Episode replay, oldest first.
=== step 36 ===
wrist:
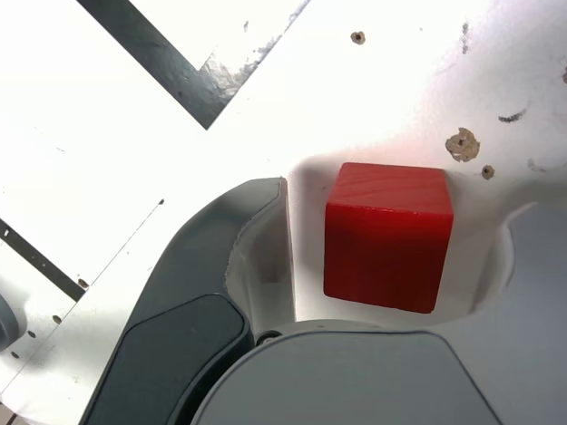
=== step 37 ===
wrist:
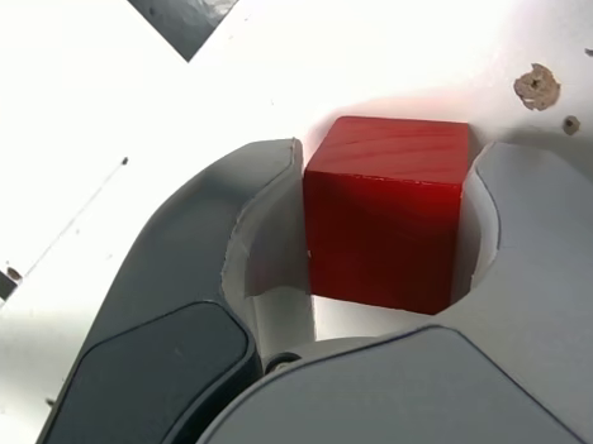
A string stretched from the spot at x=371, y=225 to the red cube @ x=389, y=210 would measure 0.6 centimeters.
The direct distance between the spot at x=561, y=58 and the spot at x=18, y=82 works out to 19.0 centimeters.
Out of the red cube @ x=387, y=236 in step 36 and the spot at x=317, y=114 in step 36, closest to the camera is the red cube @ x=387, y=236 in step 36.
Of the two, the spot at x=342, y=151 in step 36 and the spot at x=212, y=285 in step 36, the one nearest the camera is the spot at x=212, y=285 in step 36.
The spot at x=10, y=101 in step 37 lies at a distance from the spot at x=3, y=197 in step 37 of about 5.3 centimeters.
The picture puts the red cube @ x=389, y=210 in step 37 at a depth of 11.8 centimeters.
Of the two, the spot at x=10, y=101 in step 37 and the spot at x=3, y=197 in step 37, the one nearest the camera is the spot at x=10, y=101 in step 37.
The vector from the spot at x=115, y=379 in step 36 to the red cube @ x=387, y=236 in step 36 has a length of 8.6 centimeters.
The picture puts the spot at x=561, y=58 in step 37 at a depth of 12.8 centimeters.
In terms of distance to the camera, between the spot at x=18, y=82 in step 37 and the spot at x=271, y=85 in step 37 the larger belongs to the spot at x=18, y=82 in step 37.
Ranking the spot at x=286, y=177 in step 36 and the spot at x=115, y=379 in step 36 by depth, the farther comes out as the spot at x=286, y=177 in step 36.
